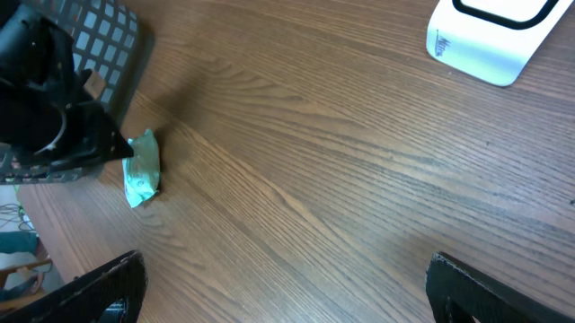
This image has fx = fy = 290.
**Looking down the gripper's axis, how far ahead of the tips is the teal packet at <140, 165> in m?**
about 0.348 meters

**Horizontal alignment with the teal packet at <140, 165> requires moving which way, left or right?**
left

